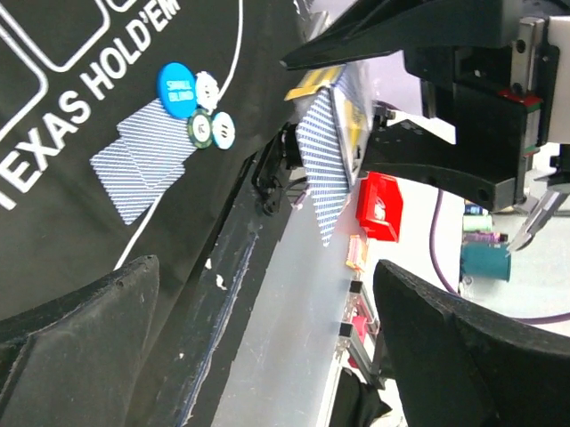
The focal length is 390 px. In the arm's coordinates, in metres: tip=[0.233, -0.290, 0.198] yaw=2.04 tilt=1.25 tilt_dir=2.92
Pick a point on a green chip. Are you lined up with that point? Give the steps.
Green chip: pixel (199, 122)
Spot straight below the gripper: (2, 237)
Offset right in the image ≈ 0.186 m
Offset up in the image ≈ 0.100 m
Image right, in the arm's axes = (cos(yaw), sin(yaw)) = (cos(2.04), sin(2.04)) = (-0.452, 0.892)
Image up, in the arm's axes = (-sin(yaw), cos(yaw)) = (-0.892, -0.452)
Move = offset right * image right + offset up * image up = 0.186 * (-0.452, 0.892) + 0.100 * (-0.892, -0.452) = (-0.173, 0.121) m
Goal = tip + move = (0.233, -0.290) + (-0.173, 0.121) = (0.060, -0.169) m
Distance to move = sqrt((-0.173)^2 + 0.121^2) = 0.211 m
Lined up (within 0.02 m)? 0.211 >= 0.02, so no
